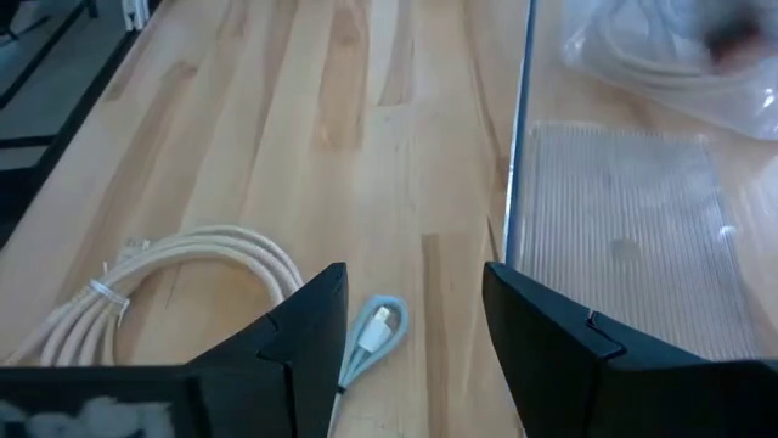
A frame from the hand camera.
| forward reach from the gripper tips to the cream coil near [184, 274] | 13.4 centimeters. |
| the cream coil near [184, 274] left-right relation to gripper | Left. |
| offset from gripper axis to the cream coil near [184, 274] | 14.5 centimeters to the left; 7.0 centimeters down. |
